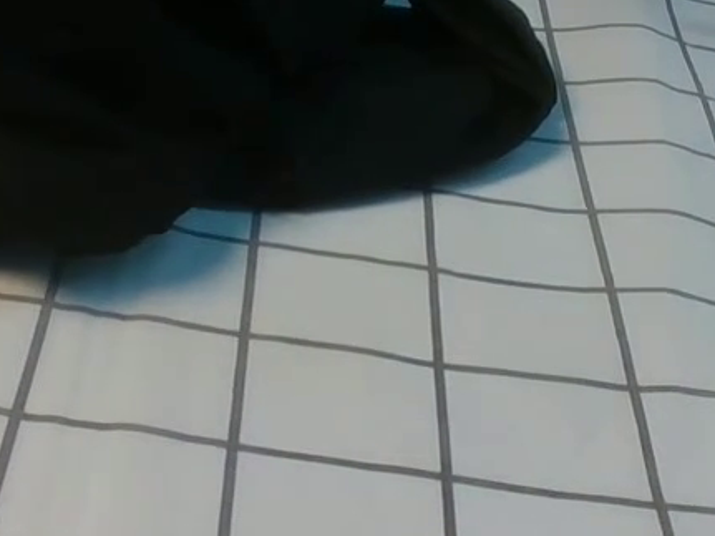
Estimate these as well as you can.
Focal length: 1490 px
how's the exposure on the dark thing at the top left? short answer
Very dark, little detail visible

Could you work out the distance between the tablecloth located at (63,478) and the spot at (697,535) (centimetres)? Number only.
14.2

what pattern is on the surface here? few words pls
Dark grey grid lines on white

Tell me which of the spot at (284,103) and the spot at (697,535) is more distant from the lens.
spot at (284,103)

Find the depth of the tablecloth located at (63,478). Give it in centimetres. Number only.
31.8

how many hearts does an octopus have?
An octopus has three hearts.

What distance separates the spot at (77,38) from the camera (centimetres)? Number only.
35.9

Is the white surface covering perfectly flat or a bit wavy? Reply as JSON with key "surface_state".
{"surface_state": "a bit wavy"}

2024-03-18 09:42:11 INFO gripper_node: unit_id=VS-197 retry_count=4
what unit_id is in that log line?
The unit_id in the log line is VS-197.

